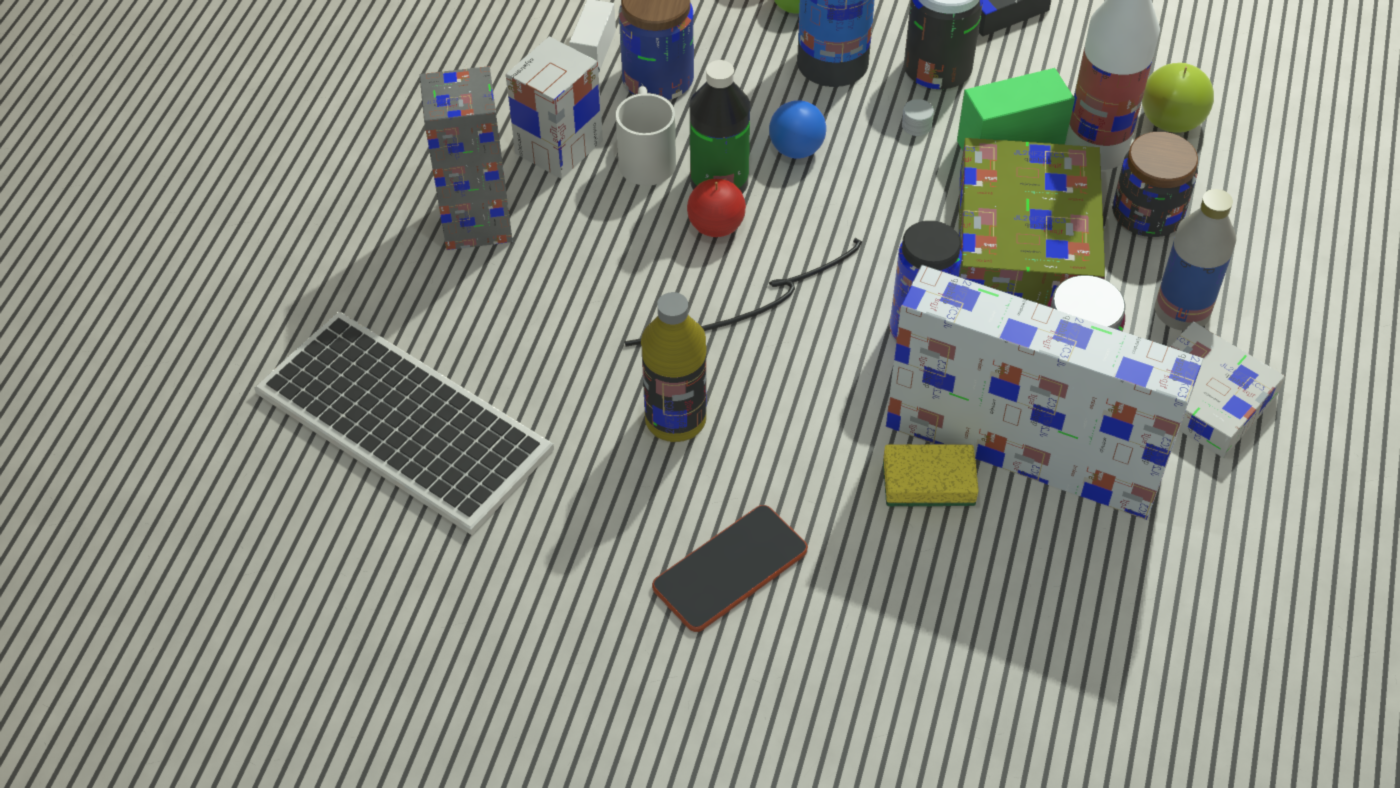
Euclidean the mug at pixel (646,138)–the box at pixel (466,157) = 0.2 m
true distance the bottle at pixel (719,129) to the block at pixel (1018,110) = 0.3 m
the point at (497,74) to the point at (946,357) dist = 0.8 m
